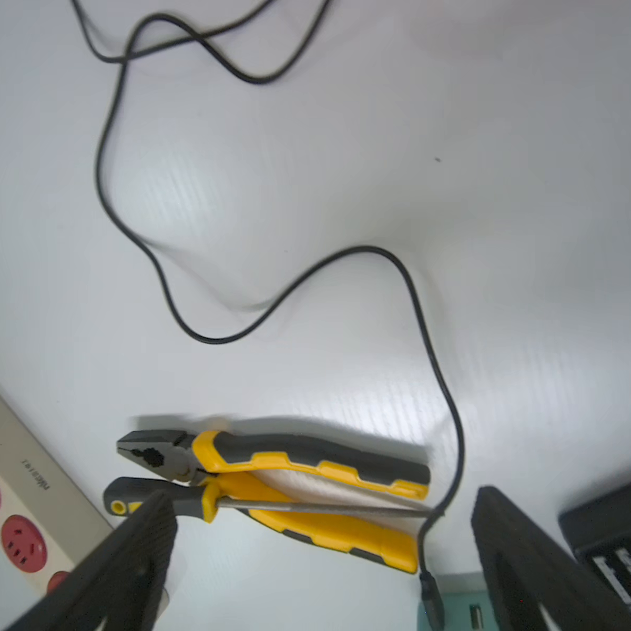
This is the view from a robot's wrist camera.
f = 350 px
Gripper vs the black plug seen at (429,588) in the camera picture: move up or move down to point straight at it? Reply in plain English. I'd say down.
With respect to the gripper, is the black plug seen at (429,588) located on the left or on the right? Reply in plain English. That's right.
Tell me whether the power strip seen at (12,487) is left or right of the end effector. Reply in plain English. Left, no doubt.
Along the approach direction, how far must the gripper still advance to reach the power strip seen at (12,487)? Reply in plain English. 3.5 in or so.
Robot self-check: advance 4 in in gripper direction; still short of the black plug seen at (429,588)? Write 1 for yes and 0 for no. 0
